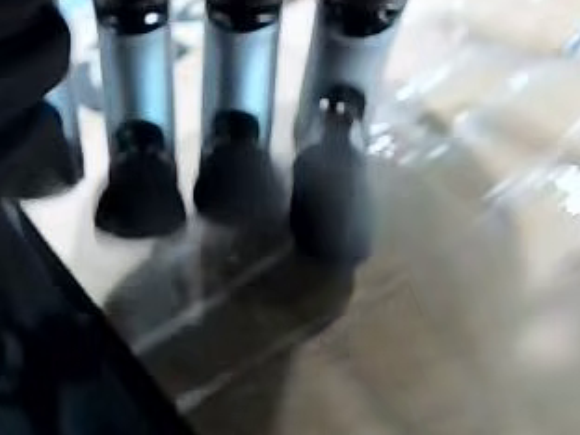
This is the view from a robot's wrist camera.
I need to know if pixel (x=376, y=335) is closer than 0.2 m to the camera. Answer in JSON.
Answer:
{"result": true}
What depth does the camera see pixel (x=408, y=242) at? (Unit: meters) Answer in JSON.
Answer:
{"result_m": 0.101}
How much distance separates the camera from pixel (x=447, y=383)? (Unit: meters) Answer in JSON.
Answer:
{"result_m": 0.081}
Relative to the camera, is pixel (x=8, y=259) farther off than pixel (x=225, y=398)? Answer in JSON.
Answer:
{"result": false}
Give me the depth of pixel (x=205, y=424). (Unit: meters) Answer in JSON.
Answer:
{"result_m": 0.086}
